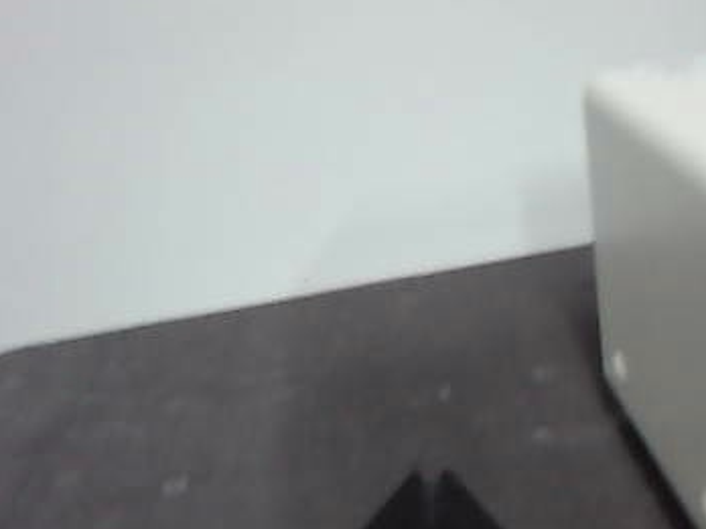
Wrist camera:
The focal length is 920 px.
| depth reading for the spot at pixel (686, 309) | 35 centimetres. |
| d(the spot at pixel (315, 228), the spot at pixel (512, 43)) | 22 centimetres. |
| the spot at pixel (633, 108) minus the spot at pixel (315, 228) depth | -37 centimetres. |
